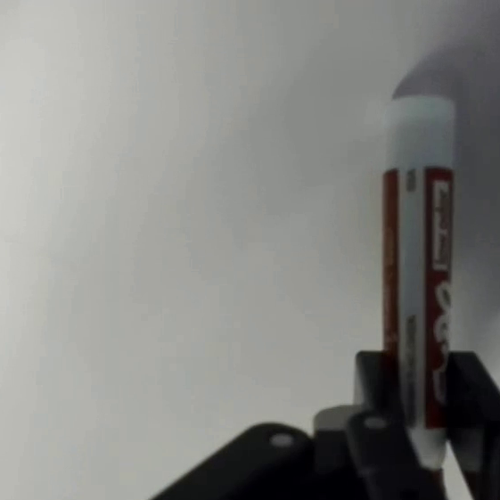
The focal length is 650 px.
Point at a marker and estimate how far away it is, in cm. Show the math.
Position in the image: (419, 114)
Edges: (383, 282), (450, 283)
Size in the image = sqrt((450 - 383)^2 + (283 - 282)^2) = 67 px
Actual size ≈ 1.6 cm
Distance from the camera = focal length * actual size / size in the image = 650 * 1.6 / 67 = 15.5 cm
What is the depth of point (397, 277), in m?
0.16
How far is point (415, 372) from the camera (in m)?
0.16
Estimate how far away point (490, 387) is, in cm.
14.3
